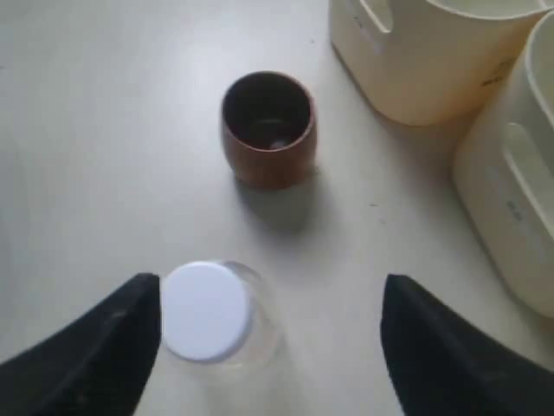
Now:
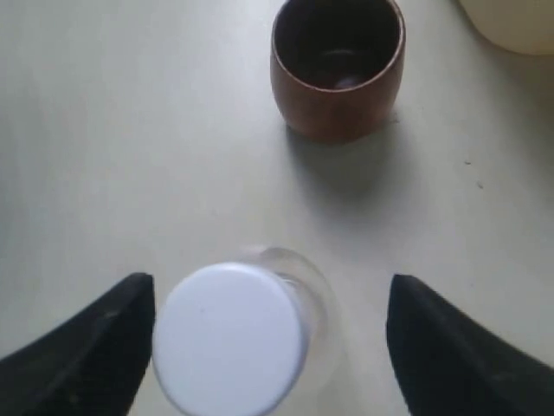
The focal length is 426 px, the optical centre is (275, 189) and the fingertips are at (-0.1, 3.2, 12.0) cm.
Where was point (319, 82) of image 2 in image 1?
[257, 144]
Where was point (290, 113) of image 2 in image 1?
[237, 167]
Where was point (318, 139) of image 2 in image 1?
[260, 187]
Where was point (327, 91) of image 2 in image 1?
[263, 151]
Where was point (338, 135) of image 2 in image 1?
[274, 184]
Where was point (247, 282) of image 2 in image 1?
[217, 274]
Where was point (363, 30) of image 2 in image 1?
[287, 106]
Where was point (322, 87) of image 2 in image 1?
[259, 147]
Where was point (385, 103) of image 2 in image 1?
[306, 160]
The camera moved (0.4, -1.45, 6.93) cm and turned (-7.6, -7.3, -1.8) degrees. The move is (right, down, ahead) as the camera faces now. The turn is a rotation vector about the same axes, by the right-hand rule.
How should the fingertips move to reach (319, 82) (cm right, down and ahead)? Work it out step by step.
Match in image 1: (257, 144)
Lens distortion: small
Without the rotation = (257, 144) rotated by (7.6, 7.3, 1.8) degrees = (314, 86)
Disparity in x = 314 - 319 = -5 px, too small to triangulate
Depth by eye ≈ 27.9 cm
Right of the camera = (x - centre x) × depth / focal length = (319 - 275) × 27.9 / 426 = 2.9 cm
Down from the camera = (y - centre y) × depth / focal length = (82 - 189) × 27.9 / 426 = -7.0 cm
Offset = (right, down, depth) - fingertips = (2.9, -7.0, 27.9) - (-0.1, 3.2, 12.0) = (3.0, -10.2, 15.9) cm
Between the fingers? no
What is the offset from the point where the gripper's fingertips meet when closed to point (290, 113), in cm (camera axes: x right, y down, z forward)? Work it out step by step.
Match in image 1: (237, 167)
Lens distortion: small
Without the rotation = (237, 167) rotated by (7.6, 7.3, 1.8) degrees = (293, 109)
Disparity in y = 109 - 113 = -4 px, too small to triangulate
Depth by eye ≈ 24.2 cm
Right of the camera = (x - centre x) × depth / focal length = (290 - 275) × 24.2 / 426 = 0.9 cm
Down from the camera = (y - centre y) × depth / focal length = (113 - 189) × 24.2 / 426 = -4.3 cm
Offset = (right, down, depth) - fingertips = (0.9, -4.3, 24.2) - (-0.1, 3.2, 12.0) = (1.0, -7.5, 12.2) cm
Between the fingers? no
